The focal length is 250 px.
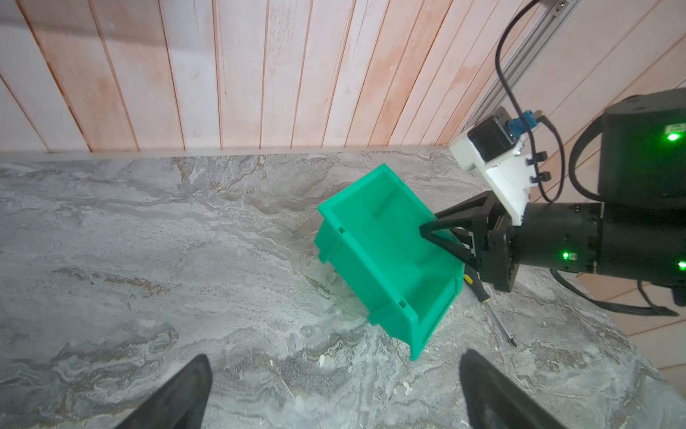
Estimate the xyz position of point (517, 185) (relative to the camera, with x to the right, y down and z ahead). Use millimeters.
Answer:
(164, -25, 241)

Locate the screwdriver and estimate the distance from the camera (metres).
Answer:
(485, 298), 0.443 metres

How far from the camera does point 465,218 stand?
0.26 m

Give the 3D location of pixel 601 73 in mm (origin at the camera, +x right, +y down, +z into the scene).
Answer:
(547, -280, 553)

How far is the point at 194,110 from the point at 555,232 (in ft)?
1.72

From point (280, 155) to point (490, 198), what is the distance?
1.285 ft

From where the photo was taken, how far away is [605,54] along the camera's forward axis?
0.55m

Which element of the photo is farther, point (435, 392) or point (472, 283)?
point (472, 283)

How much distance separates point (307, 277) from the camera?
375mm

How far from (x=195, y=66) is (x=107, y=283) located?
31.4 cm

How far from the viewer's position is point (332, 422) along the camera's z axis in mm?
279

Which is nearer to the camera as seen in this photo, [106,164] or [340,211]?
[340,211]

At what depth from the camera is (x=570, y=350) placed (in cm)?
44.8

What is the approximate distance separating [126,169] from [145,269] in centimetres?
17.8

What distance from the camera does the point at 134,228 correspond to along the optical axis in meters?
0.34

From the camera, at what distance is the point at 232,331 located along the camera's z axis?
0.30m

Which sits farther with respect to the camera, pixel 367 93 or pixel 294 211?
pixel 367 93

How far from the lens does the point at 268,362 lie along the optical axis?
11.60 inches
